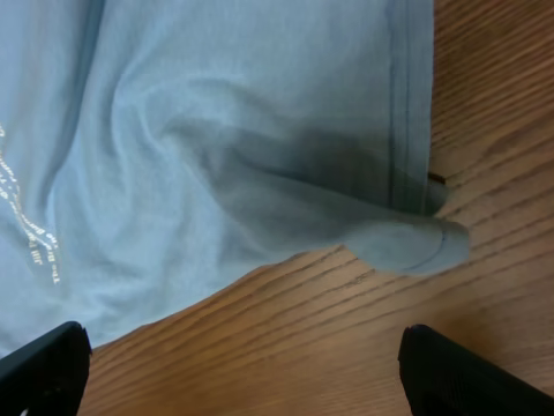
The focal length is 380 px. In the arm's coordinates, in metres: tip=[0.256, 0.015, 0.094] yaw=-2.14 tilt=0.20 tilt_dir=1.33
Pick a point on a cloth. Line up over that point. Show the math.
Cloth: pixel (135, 145)
Where the gripper would land: (280, 197)
Gap right in the picture ≈ -0.079 m
Gap up in the picture ≈ 0.011 m
Picture right, in the arm's axes = (cos(yaw), sin(yaw)) = (cos(-2.14), sin(-2.14)) = (-0.539, -0.842)
Picture up, in the arm's axes = (-sin(yaw), cos(yaw)) = (0.842, -0.539)
Move = gap right × picture right + gap up × picture up = -0.079 × (-0.539, -0.842) + 0.011 × (0.842, -0.539) = (0.052, 0.061) m
Goal = tip + move = (0.256, 0.015) + (0.052, 0.061) = (0.308, 0.076) m
Length of the move = √(0.052² + 0.061²) = 0.080 m
Lined up before the move (within 0.02 m)? 0.080 ≥ 0.02, so no
